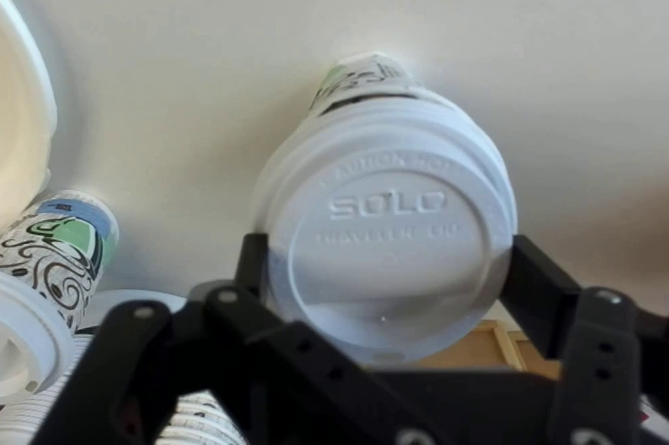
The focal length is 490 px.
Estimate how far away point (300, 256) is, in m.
0.152
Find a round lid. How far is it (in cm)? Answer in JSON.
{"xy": [390, 222], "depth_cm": 14.7}
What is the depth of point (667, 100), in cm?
28.5
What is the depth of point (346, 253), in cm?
15.2
